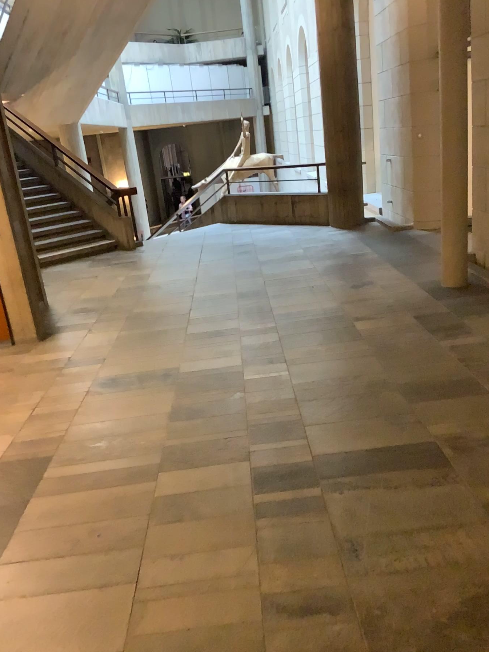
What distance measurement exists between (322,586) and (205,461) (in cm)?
102

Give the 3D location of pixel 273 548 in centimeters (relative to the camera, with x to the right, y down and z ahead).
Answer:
(11, 85, 225)

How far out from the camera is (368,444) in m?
2.88

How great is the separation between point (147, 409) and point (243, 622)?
1801mm

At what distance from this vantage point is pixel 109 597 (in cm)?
211

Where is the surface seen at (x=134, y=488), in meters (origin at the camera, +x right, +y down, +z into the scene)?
(-0.52, 0.77, 2.77)

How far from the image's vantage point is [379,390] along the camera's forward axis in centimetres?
343

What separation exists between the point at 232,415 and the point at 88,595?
1.41 m

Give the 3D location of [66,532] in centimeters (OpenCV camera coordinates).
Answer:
(-76, 88, 251)

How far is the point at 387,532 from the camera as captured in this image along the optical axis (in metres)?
2.26

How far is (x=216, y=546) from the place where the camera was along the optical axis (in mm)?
2308

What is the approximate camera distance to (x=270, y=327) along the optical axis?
15.5 feet

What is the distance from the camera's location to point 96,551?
237 centimetres

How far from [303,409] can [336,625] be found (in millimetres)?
1515

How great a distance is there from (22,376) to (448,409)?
9.95 feet

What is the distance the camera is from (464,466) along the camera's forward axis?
102 inches

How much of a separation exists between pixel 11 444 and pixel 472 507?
2449mm

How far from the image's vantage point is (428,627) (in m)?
1.83
